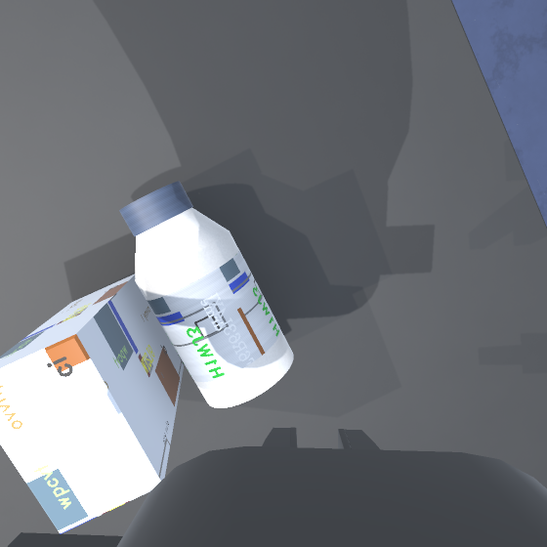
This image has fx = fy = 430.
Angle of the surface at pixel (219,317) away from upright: 82 degrees
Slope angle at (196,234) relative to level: 45 degrees
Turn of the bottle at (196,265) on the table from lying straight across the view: 63 degrees
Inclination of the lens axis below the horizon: 77 degrees
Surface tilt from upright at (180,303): 71 degrees
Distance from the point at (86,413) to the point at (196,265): 7.2 centimeters
